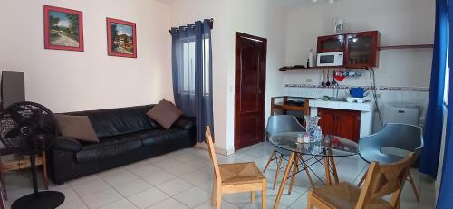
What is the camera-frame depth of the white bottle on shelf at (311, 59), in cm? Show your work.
Edges: (311, 48), (311, 67)
Real size across the line of sight ~ 34.7 cm
Apparent size = 67 - 48 = 19 px
Focal length ~ 240 px
Depth = focal length * real size / apparent size = 240 * 34.7 / 19 = 438.3 cm
